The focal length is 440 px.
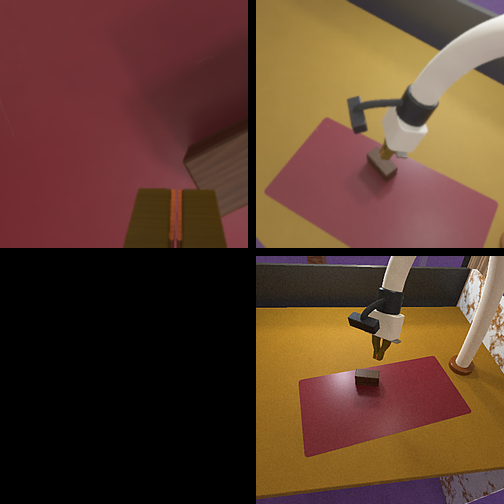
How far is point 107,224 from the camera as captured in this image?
27.9 centimetres

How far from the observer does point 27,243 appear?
293 millimetres

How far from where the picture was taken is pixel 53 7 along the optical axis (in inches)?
10.46

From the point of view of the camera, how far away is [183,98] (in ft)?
0.839

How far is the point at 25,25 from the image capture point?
27.1cm

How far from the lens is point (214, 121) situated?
253 mm
